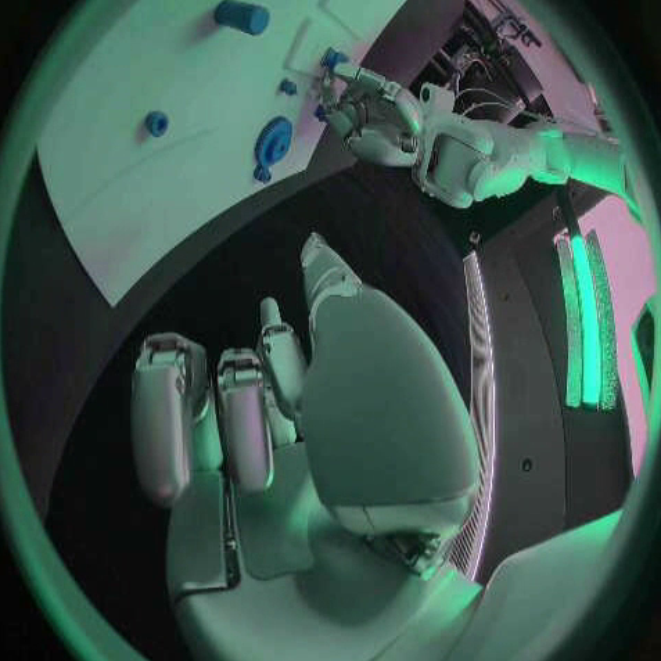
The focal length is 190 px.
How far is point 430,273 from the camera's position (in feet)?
4.688

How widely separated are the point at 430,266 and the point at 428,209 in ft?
3.230

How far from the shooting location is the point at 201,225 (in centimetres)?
19.6

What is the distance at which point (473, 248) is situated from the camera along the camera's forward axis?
2.135 meters

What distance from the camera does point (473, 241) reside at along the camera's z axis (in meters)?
2.110

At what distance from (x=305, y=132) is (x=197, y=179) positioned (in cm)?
20.2

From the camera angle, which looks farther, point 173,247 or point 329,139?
point 329,139

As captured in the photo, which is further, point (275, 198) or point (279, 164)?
point (275, 198)

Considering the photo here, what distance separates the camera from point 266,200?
33.1 cm

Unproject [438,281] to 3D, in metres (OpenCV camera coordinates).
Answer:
(0.967, -0.347, 1.489)

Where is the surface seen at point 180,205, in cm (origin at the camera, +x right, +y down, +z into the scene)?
(-16.1, -10.9, 14.5)

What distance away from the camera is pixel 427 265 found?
1.443 metres

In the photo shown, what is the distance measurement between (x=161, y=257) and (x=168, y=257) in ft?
0.088

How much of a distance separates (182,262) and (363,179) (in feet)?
4.710

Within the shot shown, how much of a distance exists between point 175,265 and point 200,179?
115 mm

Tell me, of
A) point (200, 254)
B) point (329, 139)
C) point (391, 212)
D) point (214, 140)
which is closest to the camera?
point (214, 140)

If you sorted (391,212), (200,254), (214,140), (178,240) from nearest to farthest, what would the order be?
(214,140)
(178,240)
(200,254)
(391,212)

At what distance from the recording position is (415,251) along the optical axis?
1.373m

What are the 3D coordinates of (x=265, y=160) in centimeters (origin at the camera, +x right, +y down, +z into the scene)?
(-8.7, -18.6, 20.4)

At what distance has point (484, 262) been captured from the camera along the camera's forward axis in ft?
6.163

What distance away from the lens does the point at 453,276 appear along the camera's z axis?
179.3cm

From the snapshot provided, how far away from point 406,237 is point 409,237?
51 millimetres

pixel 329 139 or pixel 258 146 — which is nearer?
pixel 258 146
